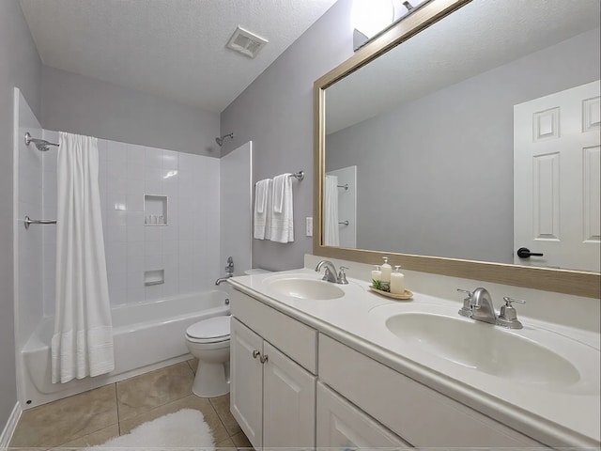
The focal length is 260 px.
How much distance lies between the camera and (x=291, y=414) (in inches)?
35.0

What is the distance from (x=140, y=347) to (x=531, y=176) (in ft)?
8.01

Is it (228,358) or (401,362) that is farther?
(228,358)

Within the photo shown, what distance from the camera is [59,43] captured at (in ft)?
5.91

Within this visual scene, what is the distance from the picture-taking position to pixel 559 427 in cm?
37

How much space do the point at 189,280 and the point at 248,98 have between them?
1.92 meters

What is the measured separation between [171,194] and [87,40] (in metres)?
1.30

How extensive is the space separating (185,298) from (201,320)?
0.67 metres

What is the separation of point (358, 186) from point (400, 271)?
1.61ft

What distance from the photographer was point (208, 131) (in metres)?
2.86

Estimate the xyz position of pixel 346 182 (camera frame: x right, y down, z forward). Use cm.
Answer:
(26, -23, 140)

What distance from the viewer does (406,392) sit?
1.80 ft

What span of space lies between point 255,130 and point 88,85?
152cm

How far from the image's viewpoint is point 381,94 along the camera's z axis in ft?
4.05

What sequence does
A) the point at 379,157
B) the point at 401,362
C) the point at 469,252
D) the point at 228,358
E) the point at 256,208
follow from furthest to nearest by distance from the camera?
the point at 256,208 > the point at 228,358 > the point at 379,157 > the point at 469,252 > the point at 401,362

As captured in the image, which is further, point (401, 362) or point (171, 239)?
point (171, 239)

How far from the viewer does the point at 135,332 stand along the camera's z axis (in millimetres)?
1884

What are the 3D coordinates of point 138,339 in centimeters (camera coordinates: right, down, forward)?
(-120, 84, 189)

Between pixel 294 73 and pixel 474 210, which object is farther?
pixel 294 73

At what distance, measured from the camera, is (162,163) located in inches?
101

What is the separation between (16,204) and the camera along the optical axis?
1.46 m

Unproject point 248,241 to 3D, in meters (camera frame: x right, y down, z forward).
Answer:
(-0.47, 0.15, 2.31)

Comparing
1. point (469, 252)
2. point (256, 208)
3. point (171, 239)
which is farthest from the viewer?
point (171, 239)
